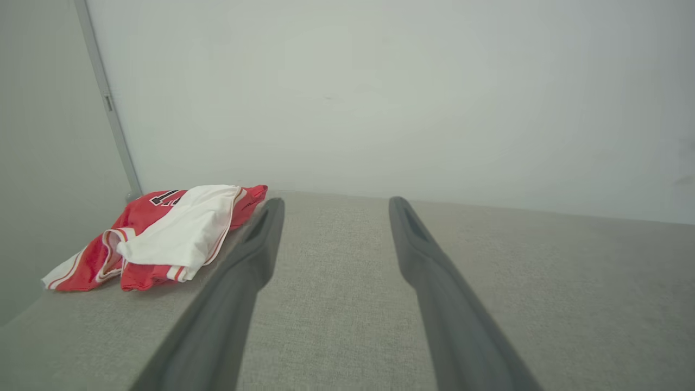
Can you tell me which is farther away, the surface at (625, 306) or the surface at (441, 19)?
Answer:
The surface at (441, 19).
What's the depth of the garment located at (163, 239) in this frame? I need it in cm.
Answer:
Roughly 30.0 cm.
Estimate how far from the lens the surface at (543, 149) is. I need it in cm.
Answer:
Roughly 60.0 cm.
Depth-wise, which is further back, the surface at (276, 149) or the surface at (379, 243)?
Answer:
The surface at (276, 149).
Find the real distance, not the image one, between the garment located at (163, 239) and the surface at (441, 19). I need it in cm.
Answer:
Roughly 61.6 cm.
